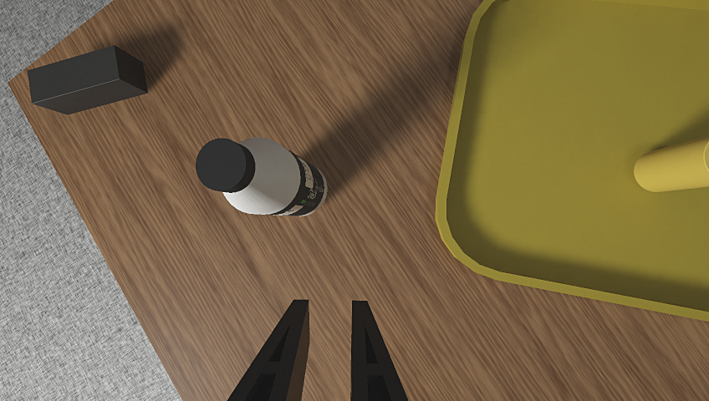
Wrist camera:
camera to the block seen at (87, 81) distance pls 35.4 cm
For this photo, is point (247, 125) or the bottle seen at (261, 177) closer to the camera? the bottle seen at (261, 177)
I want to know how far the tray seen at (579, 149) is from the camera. 32.6 cm
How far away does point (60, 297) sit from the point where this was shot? 135.5 cm
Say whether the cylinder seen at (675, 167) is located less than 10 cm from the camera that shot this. no
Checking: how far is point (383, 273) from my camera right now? 34.6 cm
